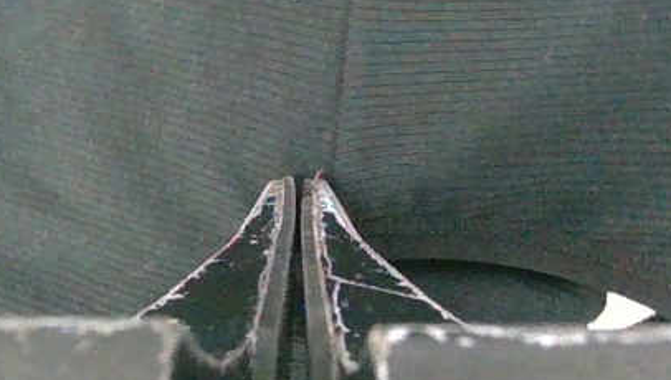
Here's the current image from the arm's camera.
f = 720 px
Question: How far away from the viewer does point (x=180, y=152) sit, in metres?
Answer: About 0.151 metres from the camera.

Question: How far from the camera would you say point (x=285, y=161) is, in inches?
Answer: Its depth is about 5.8 inches.

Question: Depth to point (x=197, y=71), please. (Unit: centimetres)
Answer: Point (x=197, y=71) sits about 14.8 centimetres away.

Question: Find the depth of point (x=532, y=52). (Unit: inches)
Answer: It's roughly 5.5 inches from the lens.

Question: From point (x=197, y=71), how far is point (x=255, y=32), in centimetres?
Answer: I'd say 1.5 centimetres.

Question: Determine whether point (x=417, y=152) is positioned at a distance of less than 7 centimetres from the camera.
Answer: no

